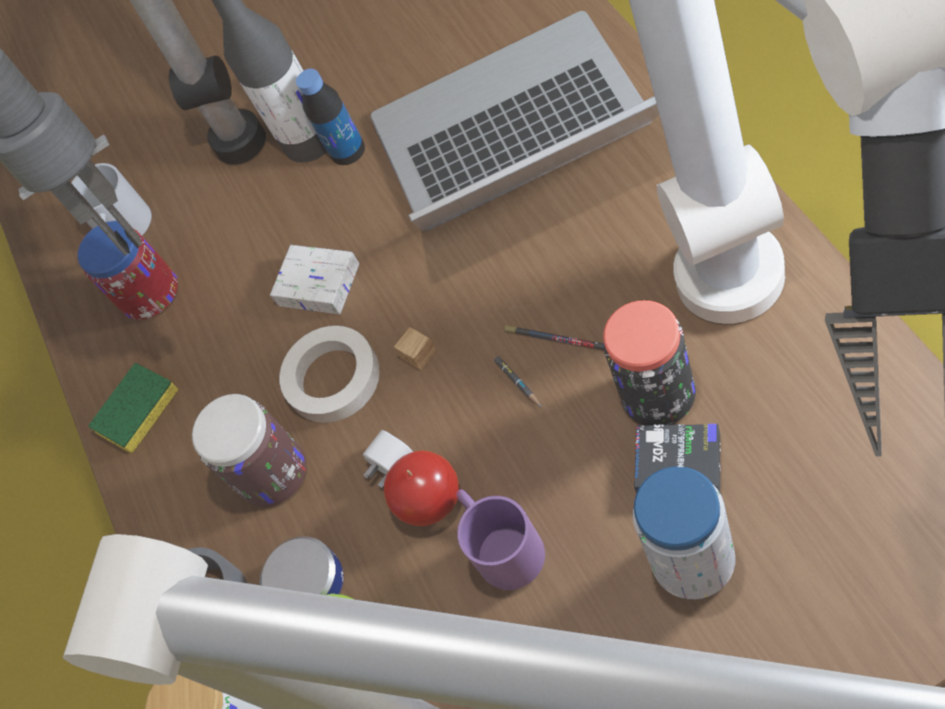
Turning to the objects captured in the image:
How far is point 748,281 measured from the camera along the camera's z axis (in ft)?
4.295

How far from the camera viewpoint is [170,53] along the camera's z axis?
1482 mm

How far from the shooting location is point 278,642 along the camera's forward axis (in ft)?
1.983

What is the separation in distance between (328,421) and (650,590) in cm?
42.5

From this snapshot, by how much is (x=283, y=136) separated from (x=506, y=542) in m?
0.627

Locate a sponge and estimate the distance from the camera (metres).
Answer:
[133,407], 1.459 metres

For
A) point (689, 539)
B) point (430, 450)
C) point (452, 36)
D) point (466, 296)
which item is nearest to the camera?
point (689, 539)

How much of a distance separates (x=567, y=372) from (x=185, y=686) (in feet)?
1.715

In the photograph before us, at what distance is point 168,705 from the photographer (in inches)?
44.62

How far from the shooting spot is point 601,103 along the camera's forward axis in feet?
4.955

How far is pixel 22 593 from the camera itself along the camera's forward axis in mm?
2205

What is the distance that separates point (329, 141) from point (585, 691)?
1081 millimetres

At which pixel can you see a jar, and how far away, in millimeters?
(128, 275), 1471 millimeters

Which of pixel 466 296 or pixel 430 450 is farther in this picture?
pixel 466 296

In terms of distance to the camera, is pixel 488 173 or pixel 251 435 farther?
pixel 488 173

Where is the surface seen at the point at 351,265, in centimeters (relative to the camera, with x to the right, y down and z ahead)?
(-14.9, -10.9, 148.4)

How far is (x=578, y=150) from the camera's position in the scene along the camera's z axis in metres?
1.412

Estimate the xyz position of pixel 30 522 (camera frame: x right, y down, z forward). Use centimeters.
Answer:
(-83.1, 31.5, 227.5)

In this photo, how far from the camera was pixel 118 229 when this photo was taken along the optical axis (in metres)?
1.482
